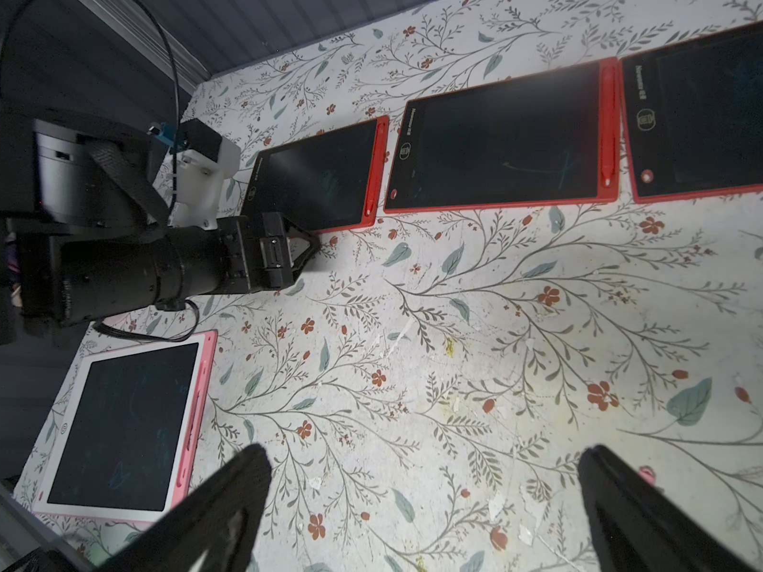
Operator: left or right of the jaws: the stylus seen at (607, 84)
A) left
B) right
Robot: B)
Operator: how far left or right do the fingers have to go to be in line with the writing tablet seen at (515, 141)
A) 3.1 inches to the left
B) 3.1 inches to the right
Robot: B)
Operator: The stylus — how far ahead of the fingertips along the approach axis?
A) 10.7 inches
B) 17.2 inches
Robot: A)
Operator: How far ahead of the fingertips, along the approach axis, is the writing tablet seen at (515, 141)?
A) 16.2 inches
B) 10.6 inches
Robot: B)
